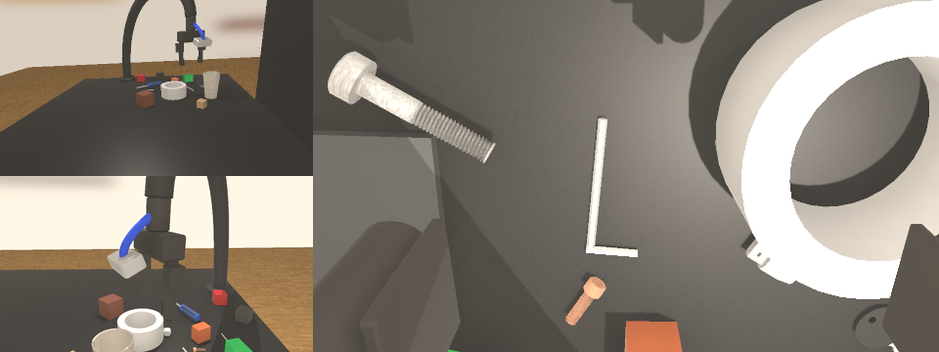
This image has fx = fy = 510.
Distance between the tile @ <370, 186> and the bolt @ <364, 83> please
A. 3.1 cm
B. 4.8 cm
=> B.
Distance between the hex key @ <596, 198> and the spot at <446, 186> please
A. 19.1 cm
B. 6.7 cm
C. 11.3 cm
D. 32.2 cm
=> B.
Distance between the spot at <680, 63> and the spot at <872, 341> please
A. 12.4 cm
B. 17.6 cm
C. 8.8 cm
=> B.
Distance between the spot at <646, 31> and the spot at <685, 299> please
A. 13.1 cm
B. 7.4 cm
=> A.
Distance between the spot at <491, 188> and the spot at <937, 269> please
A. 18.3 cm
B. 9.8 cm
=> A.
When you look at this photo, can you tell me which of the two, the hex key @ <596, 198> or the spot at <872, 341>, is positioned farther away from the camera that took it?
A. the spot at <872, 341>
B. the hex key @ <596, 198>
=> A.
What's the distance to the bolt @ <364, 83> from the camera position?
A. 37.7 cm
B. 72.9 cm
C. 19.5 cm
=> C.
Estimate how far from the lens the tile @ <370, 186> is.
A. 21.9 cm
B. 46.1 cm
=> A.
